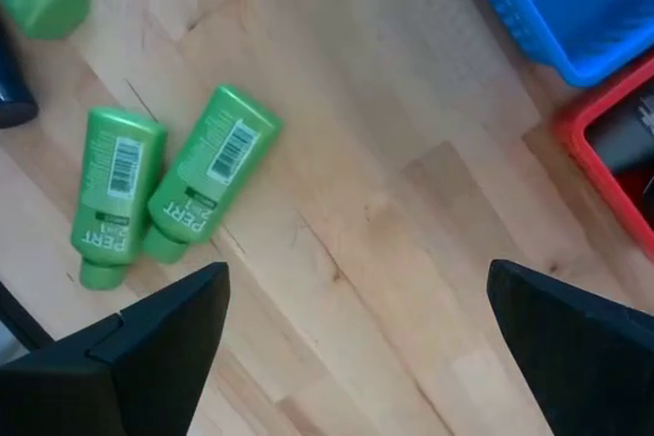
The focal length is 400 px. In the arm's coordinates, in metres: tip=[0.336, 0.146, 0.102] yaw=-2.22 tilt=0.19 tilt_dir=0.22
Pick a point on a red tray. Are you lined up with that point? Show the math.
Red tray: at (647, 158)
Spot straight below the gripper: (379, 202)
Offset right in the picture ≈ 0.121 m
Offset up in the picture ≈ 0.028 m
Picture right, in the arm's axes = (cos(yaw), sin(yaw)) = (cos(-2.22), sin(-2.22)) = (-0.605, -0.797)
Picture up, in the arm's axes = (-sin(yaw), cos(yaw)) = (0.797, -0.605)
Move = offset right × picture right + offset up × picture up = 0.121 × (-0.605, -0.797) + 0.028 × (0.797, -0.605) = (-0.051, -0.113) m
Target = tip + move = (0.336, 0.146) + (-0.051, -0.113) = (0.285, 0.033) m
Length of the move = √((-0.051)² + (-0.113)²) = 0.124 m
Lined up (within 0.02 m)? 0.124 ≥ 0.02, so no
